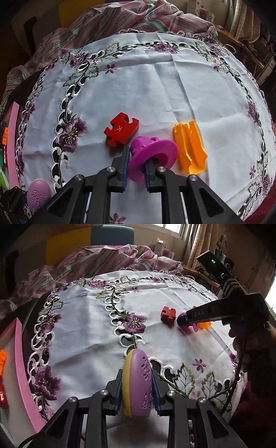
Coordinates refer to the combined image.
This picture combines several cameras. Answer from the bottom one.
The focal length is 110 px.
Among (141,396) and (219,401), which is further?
(219,401)

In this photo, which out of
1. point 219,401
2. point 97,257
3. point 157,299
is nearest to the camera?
point 219,401

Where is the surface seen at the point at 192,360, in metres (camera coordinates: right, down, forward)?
(0.098, 0.028, 0.169)

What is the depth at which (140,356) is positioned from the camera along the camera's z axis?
0.101 metres

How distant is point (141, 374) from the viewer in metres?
0.089

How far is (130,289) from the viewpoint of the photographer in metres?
0.288

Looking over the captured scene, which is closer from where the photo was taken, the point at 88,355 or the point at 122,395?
the point at 122,395

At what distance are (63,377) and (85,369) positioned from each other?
0.037 m

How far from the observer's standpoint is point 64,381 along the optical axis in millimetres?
115

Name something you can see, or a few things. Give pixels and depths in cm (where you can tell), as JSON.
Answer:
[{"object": "embroidered white tablecloth", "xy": [90, 327], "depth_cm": 18.0}, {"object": "pink tray", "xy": [22, 362]}, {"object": "magenta toy", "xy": [196, 327], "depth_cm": 20.6}]

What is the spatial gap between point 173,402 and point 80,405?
0.231 feet

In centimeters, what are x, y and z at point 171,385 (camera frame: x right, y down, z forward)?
(4.9, 5.8, 13.7)

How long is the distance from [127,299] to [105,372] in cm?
19.2

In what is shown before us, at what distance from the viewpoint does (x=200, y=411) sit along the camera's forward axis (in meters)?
0.053

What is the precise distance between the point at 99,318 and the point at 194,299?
1.107 ft

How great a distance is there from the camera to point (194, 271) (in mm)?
782

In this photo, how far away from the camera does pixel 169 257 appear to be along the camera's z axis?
917mm

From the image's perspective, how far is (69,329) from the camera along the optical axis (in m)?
0.170
